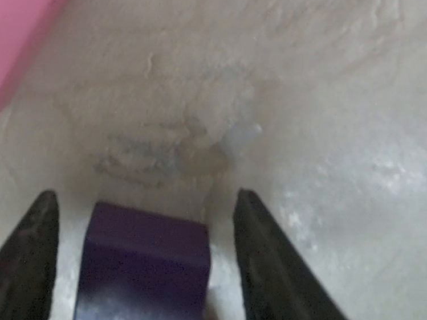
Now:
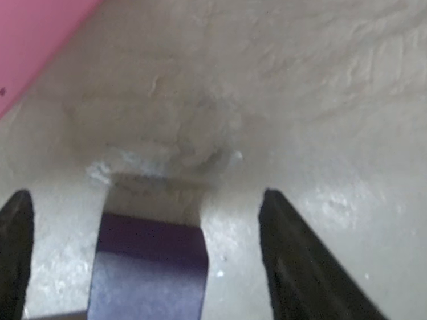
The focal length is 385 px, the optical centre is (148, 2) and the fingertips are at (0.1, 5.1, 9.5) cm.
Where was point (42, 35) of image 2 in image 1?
[10, 26]
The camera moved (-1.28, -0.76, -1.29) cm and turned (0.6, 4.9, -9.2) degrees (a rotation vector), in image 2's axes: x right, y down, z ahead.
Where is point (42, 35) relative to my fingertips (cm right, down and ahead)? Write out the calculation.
In image 1: (10, 26)
Lens distortion: small
Corrected for the turn = (10, 26) rotated by (-0.6, -4.9, 9.2) degrees = (-31, 5)
Parallax in x = -31 - 42 = -73 px
Pixels from centre = -31 - 148 = -179 px
Depth = (focal length * move right - pixels from centre * move ahead) / parallax = (385 * (-1.28) - (-179) * (-1.29)) / (-73) = (-492.8 - 230.91) / (-73) = -723.71 / (-73) = 9.9 cm
Right of the camera = (x - centre x) * depth / focal length = (42 - 148) * 9.9 / 385 = -2.7 cm
Down from the camera = (y - centre y) * depth / focal length = (35 - 2) * 9.9 / 385 = 0.8 cm
From the fingertips = (right, down, depth) - fingertips = (-2.7, 0.8, 9.9) - (0.1, 5.1, 9.5) = (-2.8, -4.3, 0.4) cm
If I closed now, would that point be between the fingertips? no
